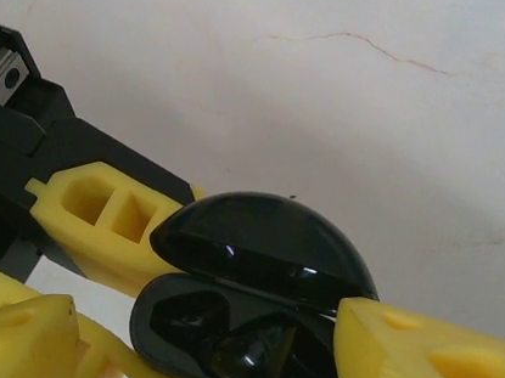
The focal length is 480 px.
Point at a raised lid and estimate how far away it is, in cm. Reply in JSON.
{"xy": [267, 244], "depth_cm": 9.4}
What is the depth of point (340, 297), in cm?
9.2
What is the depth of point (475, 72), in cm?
29.2
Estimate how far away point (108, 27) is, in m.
0.366
